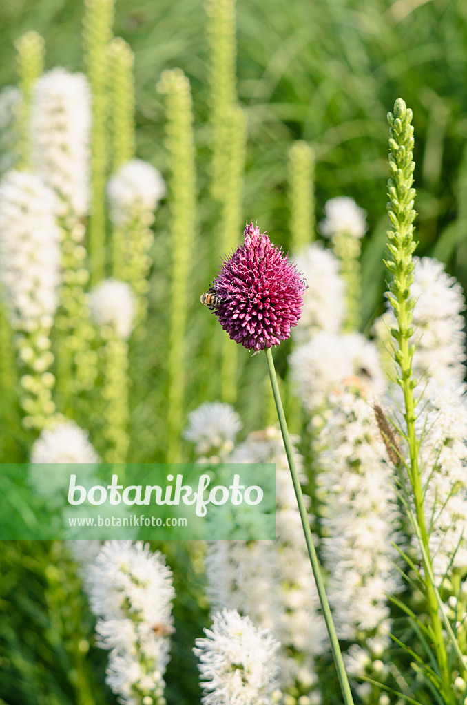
In the comparison between the white flowering spike cluster at 357,524 and the purple flower head, the closer to the camera is the purple flower head.
Seen from the camera, the green flower stem at 180,237 lies at a depth of 551 millimetres.
Looking through the camera, the liatris spike at 114,361 is about 517 millimetres away.
